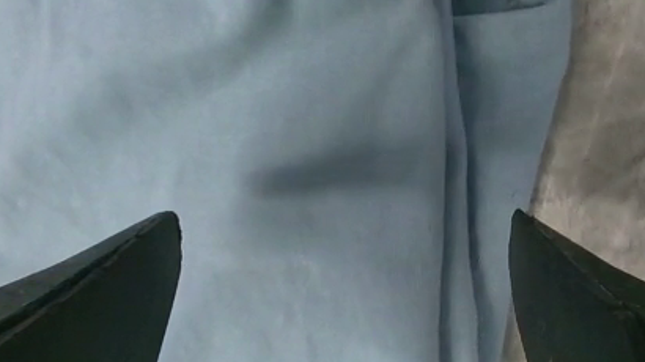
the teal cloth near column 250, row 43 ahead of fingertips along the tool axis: 0.034 metres
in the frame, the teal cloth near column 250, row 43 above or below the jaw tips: above
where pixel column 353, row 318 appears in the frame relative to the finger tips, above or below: below
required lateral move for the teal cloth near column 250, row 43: left
